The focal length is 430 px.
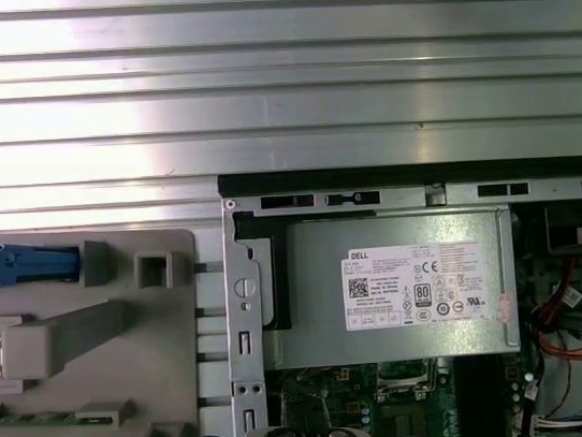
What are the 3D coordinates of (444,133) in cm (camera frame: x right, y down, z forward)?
(14.0, -7.7, 39.6)

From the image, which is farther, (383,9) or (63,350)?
(383,9)

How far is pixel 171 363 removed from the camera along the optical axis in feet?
1.184

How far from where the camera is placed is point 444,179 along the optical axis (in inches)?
8.61

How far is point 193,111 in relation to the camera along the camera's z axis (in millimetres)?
386

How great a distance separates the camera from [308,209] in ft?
0.705

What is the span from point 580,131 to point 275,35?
29.5 cm

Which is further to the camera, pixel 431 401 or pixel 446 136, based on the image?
pixel 446 136

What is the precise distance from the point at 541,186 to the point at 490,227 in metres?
0.032

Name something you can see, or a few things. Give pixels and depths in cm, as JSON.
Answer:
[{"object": "disk", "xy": [22, 267], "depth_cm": 25.4}, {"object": "fixture", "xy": [64, 332], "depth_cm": 24.6}, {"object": "table", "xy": [258, 84], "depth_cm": 39.1}, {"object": "power supply", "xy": [396, 300], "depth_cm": 22.3}]

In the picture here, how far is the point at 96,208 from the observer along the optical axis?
0.375 m

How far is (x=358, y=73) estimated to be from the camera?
396mm

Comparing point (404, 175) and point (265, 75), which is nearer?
point (404, 175)

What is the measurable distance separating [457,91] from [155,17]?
28.6cm

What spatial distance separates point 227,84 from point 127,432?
1.049 feet

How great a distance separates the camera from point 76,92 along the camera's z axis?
38.2 cm

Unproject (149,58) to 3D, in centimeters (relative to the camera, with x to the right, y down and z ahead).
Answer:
(-12.8, -14.5, 38.7)

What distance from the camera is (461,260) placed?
0.742 ft
